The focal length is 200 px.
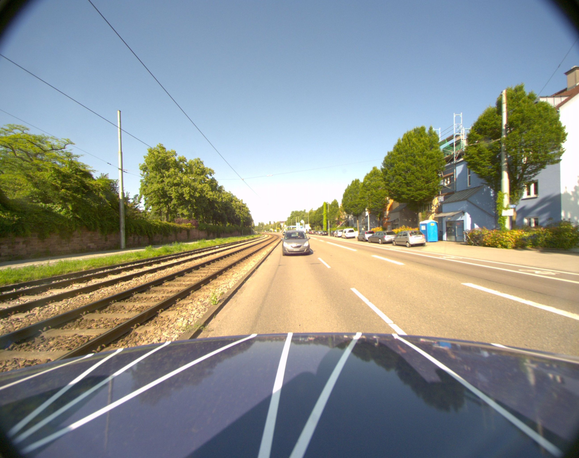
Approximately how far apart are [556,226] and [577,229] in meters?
1.11

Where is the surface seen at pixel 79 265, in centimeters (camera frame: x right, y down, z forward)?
(-929, 151, 893)

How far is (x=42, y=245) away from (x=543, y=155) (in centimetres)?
2988

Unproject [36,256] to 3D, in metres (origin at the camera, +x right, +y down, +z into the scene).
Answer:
(-14.32, 1.42, 11.45)

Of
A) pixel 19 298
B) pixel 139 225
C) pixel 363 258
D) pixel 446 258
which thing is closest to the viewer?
pixel 19 298

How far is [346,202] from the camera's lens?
4539 cm

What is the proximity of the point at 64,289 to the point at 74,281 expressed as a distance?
1.30 meters

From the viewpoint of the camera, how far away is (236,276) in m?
7.84

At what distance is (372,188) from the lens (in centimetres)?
3417

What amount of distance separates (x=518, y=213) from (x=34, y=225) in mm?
32736

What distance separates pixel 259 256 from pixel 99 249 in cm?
1241

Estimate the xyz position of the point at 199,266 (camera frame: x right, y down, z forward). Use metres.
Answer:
(-4.70, 1.81, 10.49)

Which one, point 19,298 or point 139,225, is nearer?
point 19,298

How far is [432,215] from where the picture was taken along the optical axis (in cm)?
2622

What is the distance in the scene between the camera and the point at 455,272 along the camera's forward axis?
7582 mm

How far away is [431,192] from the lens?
22.7 m

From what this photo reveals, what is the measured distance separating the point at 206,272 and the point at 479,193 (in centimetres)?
2289

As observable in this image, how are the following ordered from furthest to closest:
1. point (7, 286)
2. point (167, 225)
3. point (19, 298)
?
point (167, 225) > point (7, 286) > point (19, 298)

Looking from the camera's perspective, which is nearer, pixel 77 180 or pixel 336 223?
pixel 77 180

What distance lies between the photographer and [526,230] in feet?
43.7

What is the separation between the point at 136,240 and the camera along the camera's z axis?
19.5 metres

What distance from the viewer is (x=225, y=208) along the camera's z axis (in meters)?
55.7

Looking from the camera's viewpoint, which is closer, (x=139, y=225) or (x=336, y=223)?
(x=139, y=225)
